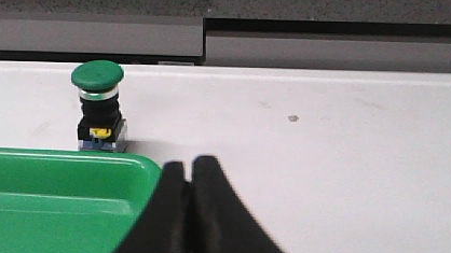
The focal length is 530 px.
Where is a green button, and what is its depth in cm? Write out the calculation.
Position in the image: (94, 76)
Edges: (71, 75), (123, 75)
Size in the image = 123 - 71 = 52 px
Actual size ≈ 3.7 cm
Depth = focal length * actual size / size in the image = 530 * 3.7 / 52 = 37.7 cm
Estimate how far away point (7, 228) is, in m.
0.354
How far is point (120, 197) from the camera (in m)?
0.376
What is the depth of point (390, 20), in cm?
50.8
